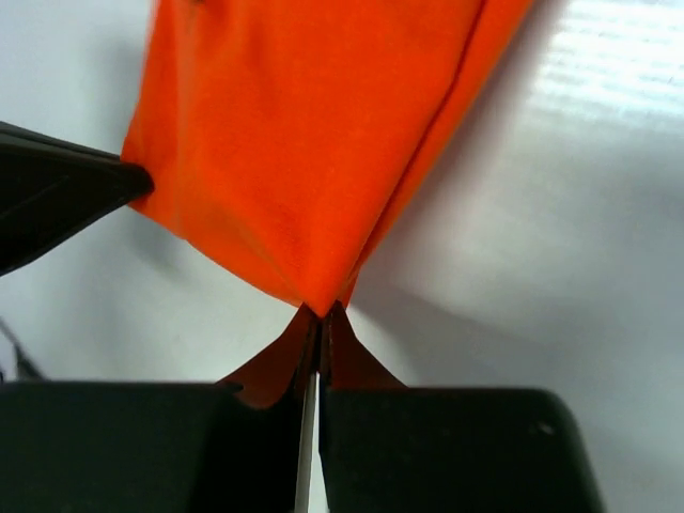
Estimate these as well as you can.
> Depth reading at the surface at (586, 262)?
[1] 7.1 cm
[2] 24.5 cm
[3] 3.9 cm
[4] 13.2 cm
[4] 13.2 cm
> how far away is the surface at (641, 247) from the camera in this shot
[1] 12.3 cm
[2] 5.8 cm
[1] 12.3 cm
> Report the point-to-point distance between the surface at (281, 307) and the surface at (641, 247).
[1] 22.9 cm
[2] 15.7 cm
[2] 15.7 cm
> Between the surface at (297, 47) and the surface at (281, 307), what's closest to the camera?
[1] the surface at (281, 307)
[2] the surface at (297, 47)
[2] the surface at (297, 47)
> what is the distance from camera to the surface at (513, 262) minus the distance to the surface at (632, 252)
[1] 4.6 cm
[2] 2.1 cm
[2] 2.1 cm
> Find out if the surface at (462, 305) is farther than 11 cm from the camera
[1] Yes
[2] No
[1] Yes
